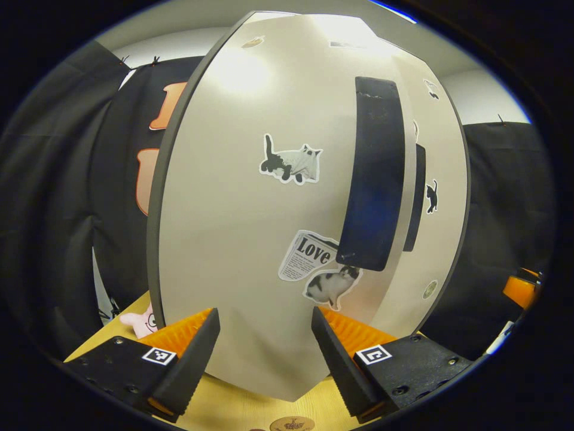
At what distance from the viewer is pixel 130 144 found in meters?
0.538

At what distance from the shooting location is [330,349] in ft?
0.288

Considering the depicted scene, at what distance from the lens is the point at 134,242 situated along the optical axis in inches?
23.39

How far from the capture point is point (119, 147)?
20.54 inches

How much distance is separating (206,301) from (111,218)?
762mm

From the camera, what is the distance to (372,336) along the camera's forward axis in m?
0.089

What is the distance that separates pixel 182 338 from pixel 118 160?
846 mm

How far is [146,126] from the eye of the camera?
547 millimetres

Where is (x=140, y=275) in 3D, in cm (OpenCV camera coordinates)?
(-63.3, 30.1, 61.5)

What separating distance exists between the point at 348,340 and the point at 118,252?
903mm

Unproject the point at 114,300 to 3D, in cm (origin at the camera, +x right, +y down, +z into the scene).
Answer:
(-82.8, 47.7, 55.4)

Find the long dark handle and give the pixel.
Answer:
(375,179)

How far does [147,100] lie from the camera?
20.93 inches

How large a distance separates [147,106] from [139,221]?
22.91 inches

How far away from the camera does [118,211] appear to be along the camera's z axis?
55.7 cm
